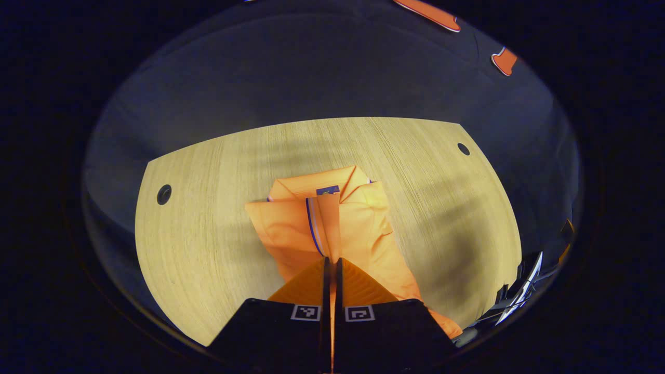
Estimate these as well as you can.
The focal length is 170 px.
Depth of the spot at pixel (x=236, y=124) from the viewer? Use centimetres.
30.3
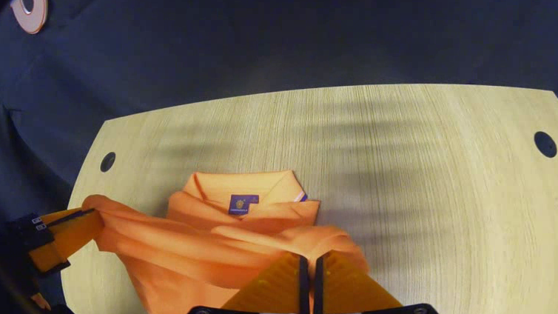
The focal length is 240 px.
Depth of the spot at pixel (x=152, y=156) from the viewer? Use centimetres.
42.1
